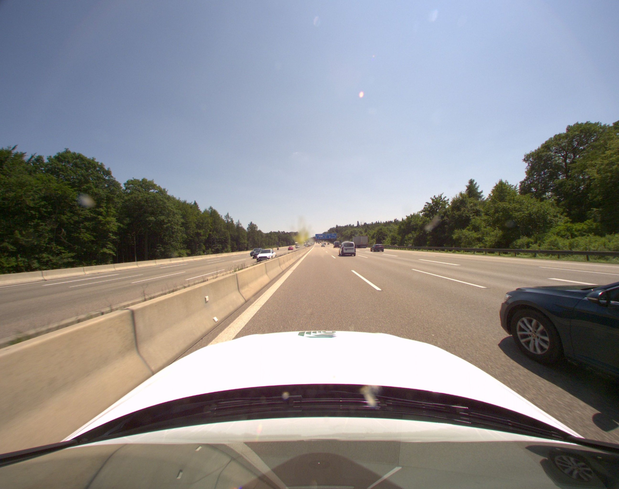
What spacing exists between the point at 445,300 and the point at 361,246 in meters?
69.8

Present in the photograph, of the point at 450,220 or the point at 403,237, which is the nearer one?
the point at 450,220

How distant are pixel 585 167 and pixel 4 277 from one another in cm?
6413

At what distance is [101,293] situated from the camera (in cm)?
1093

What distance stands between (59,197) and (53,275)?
3369 cm

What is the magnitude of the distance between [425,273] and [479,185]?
181 ft

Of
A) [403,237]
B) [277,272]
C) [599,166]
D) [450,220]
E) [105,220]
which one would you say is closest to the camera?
[277,272]

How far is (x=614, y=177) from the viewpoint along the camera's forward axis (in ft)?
87.2

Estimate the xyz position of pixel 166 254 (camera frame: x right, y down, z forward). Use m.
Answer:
(-45.28, 3.35, 70.94)

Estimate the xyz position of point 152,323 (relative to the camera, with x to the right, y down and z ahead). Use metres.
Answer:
(-2.06, 1.01, 2.97)

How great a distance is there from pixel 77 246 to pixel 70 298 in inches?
1950

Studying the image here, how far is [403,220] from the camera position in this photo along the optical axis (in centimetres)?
6773

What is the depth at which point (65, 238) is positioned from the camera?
44317mm

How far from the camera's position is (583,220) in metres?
32.5

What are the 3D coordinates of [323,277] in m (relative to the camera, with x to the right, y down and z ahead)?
(0.47, 1.56, 10.61)

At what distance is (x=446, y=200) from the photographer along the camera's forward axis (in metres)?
56.1

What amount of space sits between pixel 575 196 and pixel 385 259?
1452 inches

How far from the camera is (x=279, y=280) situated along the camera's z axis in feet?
33.3

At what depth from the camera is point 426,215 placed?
182ft

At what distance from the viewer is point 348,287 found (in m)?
8.21

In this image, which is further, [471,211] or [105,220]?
[105,220]

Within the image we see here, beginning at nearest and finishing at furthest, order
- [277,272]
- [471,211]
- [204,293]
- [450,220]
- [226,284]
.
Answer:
[204,293] → [226,284] → [277,272] → [471,211] → [450,220]
